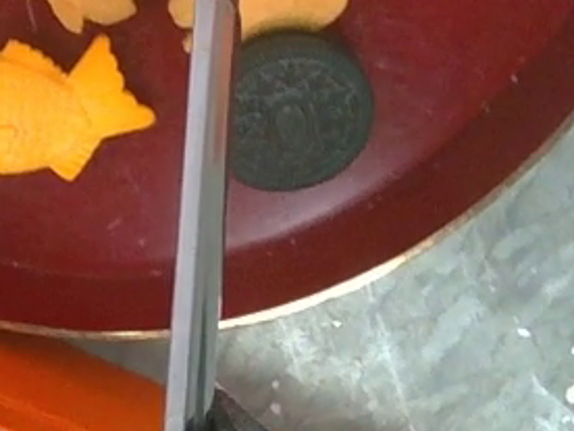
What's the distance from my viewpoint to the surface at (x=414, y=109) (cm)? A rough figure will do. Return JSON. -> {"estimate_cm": 27}
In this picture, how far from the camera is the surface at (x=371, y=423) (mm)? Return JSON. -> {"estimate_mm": 306}
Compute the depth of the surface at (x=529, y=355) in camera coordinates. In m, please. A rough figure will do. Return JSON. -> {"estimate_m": 0.30}
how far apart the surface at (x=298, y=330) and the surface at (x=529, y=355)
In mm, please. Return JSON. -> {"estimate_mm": 73}
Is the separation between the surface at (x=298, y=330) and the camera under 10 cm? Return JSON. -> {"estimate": false}
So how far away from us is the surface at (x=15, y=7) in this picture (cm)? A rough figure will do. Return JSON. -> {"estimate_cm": 25}
